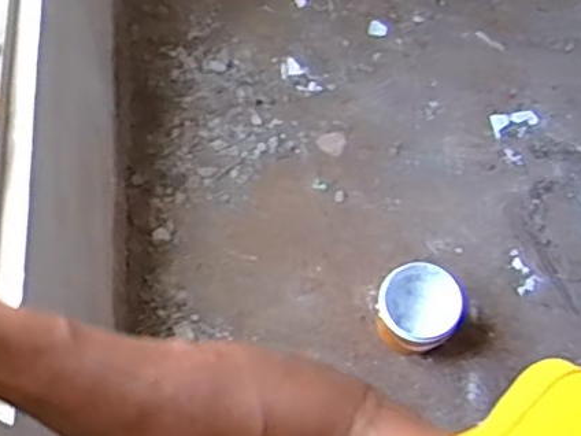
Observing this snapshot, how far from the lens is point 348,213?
1.74 meters

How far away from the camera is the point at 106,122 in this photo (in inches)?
67.36

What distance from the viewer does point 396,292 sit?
1528 mm

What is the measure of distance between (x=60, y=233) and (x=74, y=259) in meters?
0.07

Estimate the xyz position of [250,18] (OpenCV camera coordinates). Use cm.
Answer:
(-10.9, -53.9, 205.9)

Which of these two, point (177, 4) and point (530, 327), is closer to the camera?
point (530, 327)

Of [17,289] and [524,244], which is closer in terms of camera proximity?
[17,289]

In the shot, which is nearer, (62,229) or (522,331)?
(62,229)

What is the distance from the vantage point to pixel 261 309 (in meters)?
1.62

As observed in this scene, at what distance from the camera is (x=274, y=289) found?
5.392 ft

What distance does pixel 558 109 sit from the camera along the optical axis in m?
1.83

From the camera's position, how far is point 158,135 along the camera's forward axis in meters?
1.88

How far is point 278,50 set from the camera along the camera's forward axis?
200.5 cm

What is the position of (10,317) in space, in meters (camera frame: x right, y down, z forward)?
(-0.146, 0.052, 0.395)

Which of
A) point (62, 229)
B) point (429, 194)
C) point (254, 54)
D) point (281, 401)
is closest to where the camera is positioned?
point (281, 401)

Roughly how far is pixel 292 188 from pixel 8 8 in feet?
2.56

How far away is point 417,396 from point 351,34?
1005mm

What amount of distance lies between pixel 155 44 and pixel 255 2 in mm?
303

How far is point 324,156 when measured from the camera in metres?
1.83

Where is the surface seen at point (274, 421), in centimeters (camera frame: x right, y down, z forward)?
(-0.8, 10.6, 39.8)

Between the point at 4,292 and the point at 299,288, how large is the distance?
29.91 inches

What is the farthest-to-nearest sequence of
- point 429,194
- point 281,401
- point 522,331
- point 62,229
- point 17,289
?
point 429,194, point 522,331, point 62,229, point 17,289, point 281,401

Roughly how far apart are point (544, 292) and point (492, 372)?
219 millimetres
